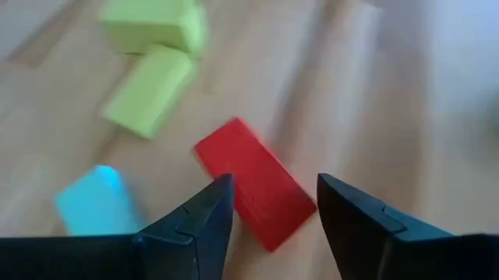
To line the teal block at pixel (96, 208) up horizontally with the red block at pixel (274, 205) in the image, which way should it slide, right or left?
right
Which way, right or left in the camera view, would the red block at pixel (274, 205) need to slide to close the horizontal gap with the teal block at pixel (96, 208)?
left
